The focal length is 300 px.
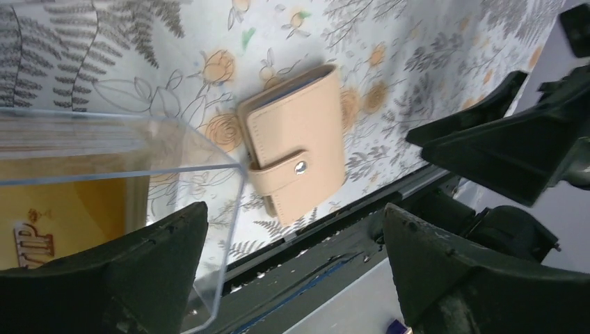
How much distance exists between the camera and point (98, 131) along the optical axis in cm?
12.2

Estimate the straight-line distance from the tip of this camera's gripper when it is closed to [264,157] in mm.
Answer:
54

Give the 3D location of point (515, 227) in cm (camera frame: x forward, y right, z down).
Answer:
(35.7, 26.4, 7.0)

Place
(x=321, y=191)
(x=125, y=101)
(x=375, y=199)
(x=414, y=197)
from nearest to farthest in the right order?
1. (x=125, y=101)
2. (x=321, y=191)
3. (x=375, y=199)
4. (x=414, y=197)

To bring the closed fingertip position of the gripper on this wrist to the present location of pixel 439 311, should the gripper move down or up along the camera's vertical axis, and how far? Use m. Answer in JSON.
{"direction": "down", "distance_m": 0.023}

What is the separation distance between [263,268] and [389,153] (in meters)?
0.180

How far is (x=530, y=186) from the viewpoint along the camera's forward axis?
20.2 cm

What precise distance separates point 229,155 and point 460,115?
233mm

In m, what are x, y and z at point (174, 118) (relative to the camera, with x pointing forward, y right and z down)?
(0.161, -0.066, -0.028)

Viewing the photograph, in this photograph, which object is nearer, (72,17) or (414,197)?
(72,17)

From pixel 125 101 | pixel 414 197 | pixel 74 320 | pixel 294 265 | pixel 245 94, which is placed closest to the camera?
pixel 74 320

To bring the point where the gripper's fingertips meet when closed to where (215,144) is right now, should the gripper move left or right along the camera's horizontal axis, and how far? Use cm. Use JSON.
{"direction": "left", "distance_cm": 4.8}

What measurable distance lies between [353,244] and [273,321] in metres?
0.130

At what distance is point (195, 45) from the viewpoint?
151 mm

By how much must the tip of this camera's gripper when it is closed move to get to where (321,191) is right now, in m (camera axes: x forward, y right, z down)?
(0.096, 0.023, -0.001)

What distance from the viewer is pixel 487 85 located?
1.382 feet

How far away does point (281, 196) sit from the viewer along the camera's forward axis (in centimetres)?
21.8

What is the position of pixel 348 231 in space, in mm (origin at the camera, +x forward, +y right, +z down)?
(348, 60, 71)

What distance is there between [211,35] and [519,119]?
202 millimetres

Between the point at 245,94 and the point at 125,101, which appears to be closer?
the point at 125,101

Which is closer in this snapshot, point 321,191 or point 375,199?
point 321,191

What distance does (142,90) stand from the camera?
0.475ft

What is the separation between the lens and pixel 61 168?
89 mm

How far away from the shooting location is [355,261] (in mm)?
392

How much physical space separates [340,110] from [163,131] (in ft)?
0.413

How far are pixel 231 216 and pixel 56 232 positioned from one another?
0.122 m

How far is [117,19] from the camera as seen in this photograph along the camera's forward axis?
0.126m
